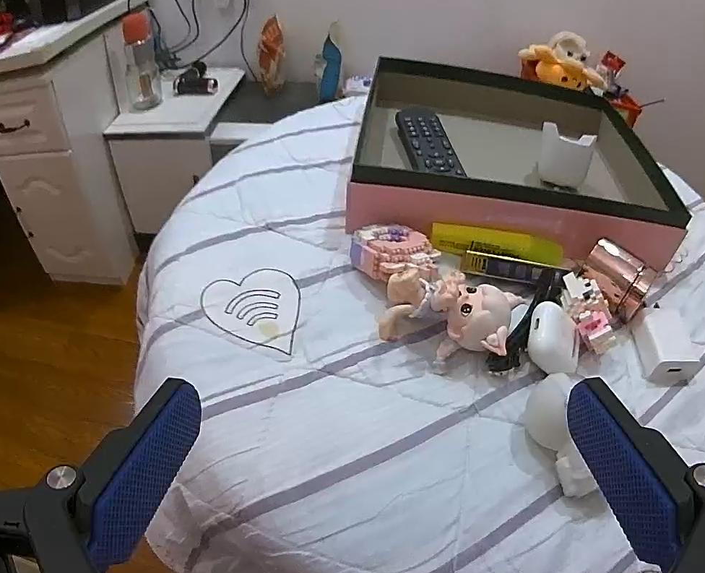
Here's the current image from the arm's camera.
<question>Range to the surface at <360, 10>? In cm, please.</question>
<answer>109.0</answer>
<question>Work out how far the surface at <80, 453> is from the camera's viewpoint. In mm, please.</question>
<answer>870</answer>
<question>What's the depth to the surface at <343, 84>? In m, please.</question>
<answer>1.160</answer>
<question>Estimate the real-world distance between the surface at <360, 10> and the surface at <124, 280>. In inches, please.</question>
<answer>41.4</answer>
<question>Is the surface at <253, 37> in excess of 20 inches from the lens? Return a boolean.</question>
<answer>True</answer>
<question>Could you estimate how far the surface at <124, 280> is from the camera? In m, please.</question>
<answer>1.219</answer>
